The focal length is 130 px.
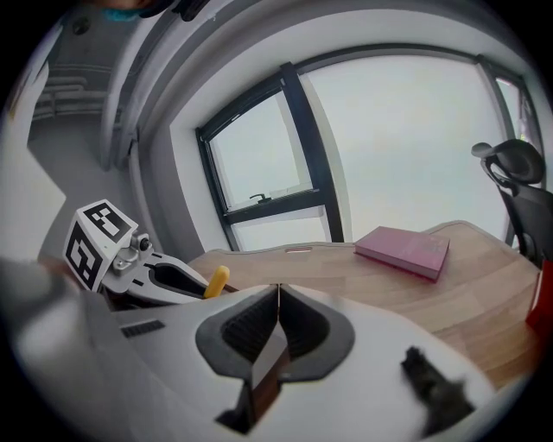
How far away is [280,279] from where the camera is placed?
363mm

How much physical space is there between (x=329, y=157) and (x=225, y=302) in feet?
2.56

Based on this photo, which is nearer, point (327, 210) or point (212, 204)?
point (327, 210)

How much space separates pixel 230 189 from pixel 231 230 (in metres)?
0.38

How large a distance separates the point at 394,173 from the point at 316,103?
0.63m

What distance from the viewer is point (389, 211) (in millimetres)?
661

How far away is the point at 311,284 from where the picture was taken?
0.30 metres

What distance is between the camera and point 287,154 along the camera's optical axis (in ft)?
2.66

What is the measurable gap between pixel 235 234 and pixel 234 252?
53.3 cm

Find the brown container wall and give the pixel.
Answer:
(265, 380)

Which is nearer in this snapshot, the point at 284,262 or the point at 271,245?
the point at 284,262

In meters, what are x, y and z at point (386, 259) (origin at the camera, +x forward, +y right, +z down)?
(0.267, 0.272, 0.098)

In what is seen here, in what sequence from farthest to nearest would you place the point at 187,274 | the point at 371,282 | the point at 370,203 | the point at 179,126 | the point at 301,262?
the point at 179,126 → the point at 370,203 → the point at 301,262 → the point at 371,282 → the point at 187,274

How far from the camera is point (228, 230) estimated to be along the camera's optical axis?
1158mm

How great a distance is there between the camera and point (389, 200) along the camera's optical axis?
645 millimetres

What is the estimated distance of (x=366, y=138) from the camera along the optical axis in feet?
1.96

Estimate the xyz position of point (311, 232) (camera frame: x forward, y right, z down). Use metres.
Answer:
(0.898, 0.229, 0.086)

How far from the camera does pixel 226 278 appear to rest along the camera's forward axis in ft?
0.47
